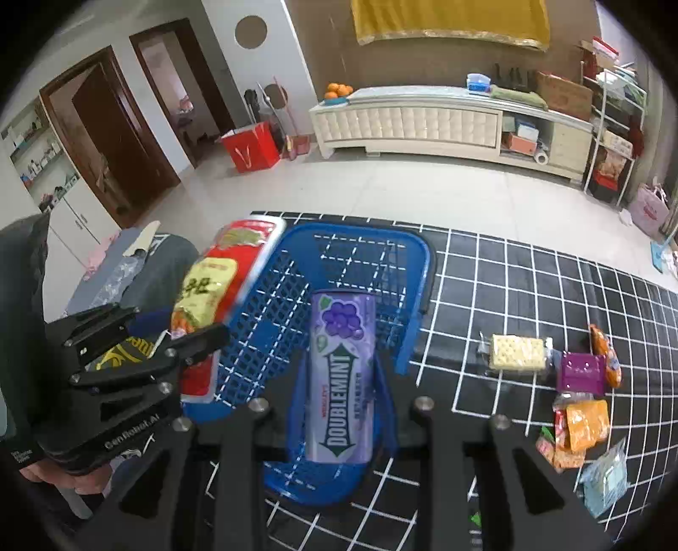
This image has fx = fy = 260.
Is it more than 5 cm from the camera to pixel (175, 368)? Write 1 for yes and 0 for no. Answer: 1
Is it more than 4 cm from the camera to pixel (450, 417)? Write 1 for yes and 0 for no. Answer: 1
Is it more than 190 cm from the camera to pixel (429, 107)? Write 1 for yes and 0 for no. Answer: 0
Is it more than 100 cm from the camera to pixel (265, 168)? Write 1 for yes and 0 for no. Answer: 1
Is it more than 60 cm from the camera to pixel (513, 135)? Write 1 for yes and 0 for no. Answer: 1
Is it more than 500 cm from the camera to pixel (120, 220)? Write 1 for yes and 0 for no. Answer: 0
